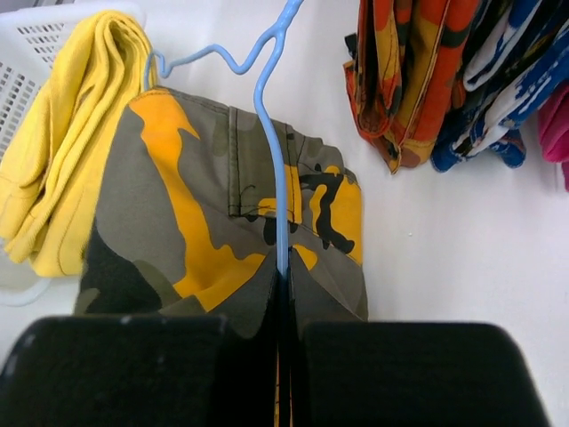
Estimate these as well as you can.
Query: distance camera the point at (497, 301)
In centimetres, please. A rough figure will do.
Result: It's roughly 31 centimetres from the lens.
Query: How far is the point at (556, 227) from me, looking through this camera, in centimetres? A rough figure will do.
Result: Roughly 31 centimetres from the viewpoint.
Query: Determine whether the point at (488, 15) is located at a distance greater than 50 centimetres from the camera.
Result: Nope
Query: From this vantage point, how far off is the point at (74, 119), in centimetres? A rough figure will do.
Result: Around 31 centimetres.
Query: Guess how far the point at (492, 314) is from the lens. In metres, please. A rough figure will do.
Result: Maybe 0.30 metres.
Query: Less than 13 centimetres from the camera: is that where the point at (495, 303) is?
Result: Nope
